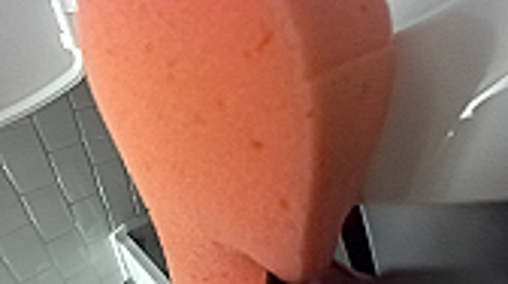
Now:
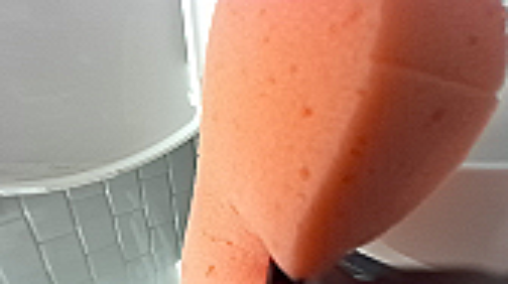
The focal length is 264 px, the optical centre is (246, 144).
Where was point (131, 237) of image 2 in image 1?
[50, 218]
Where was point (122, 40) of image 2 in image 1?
out of view
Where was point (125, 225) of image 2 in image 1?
[40, 205]
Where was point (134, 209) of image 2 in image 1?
[48, 187]
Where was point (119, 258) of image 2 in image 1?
[39, 242]
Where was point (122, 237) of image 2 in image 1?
[38, 219]
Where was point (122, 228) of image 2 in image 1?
[36, 209]
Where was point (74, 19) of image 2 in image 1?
out of view
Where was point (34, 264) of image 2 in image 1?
out of view
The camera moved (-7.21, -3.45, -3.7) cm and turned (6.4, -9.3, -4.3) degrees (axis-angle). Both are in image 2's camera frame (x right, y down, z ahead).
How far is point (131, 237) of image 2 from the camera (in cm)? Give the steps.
In image 1: (50, 218)
Lens distortion: small
Without the rotation = (50, 218) rotated by (-6.4, 9.3, 4.3) degrees = (99, 229)
Disparity in x = 99 - 131 = -32 px
Pixels from centre = 99 - 246 = -147 px
Depth = (focal length * move right - pixels from centre * move ahead) / disparity = (264 * (-7.21) - (-147) * (-3.7)) / (-32) = (-1903.44 - 543.9) / (-32) = -2447.34 / (-32) = 76.5 cm
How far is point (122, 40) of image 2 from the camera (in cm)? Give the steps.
In image 1: out of view, so can't triangulate
Estimated depth ~ 40.7 cm
